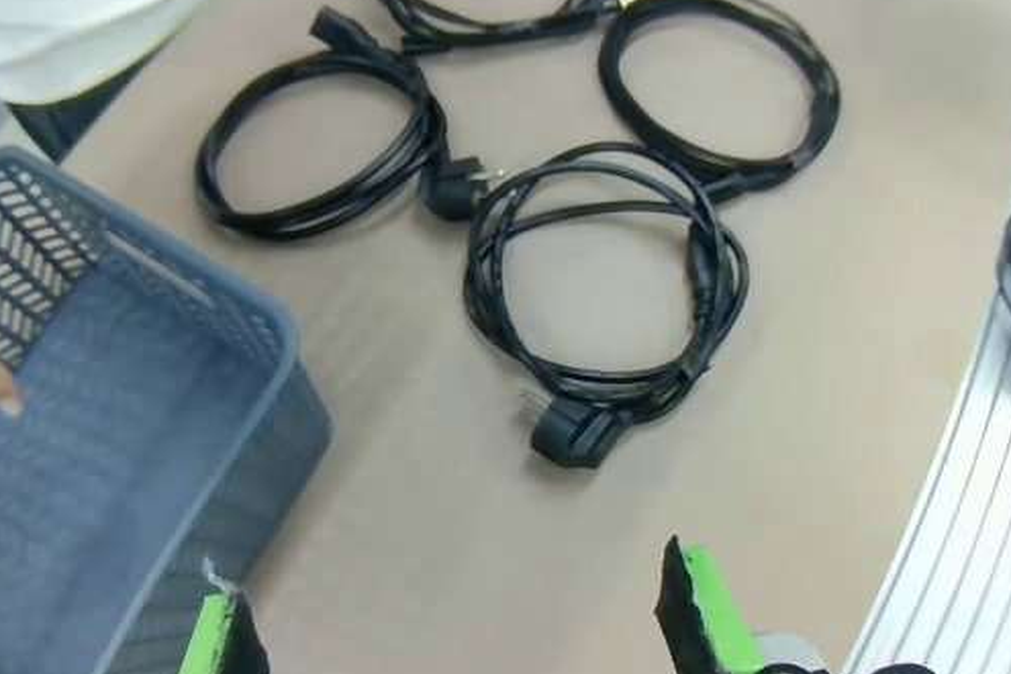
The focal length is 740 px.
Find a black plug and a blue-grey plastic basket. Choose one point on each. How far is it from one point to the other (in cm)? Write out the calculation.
Black plug: at (576, 434), depth ≈ 36.4 cm
Blue-grey plastic basket: at (13, 587), depth ≈ 37.8 cm
Difference in the image plane ≈ 34.1 cm
Depth difference = 37.8 - 36.4 = 1.4 cm
Distance = √(difference in the image plane² + depth difference²) = √(34.1² + 1.4²) = 34.1 cm
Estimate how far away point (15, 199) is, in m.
0.340
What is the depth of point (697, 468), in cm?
38.9
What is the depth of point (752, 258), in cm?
42.1
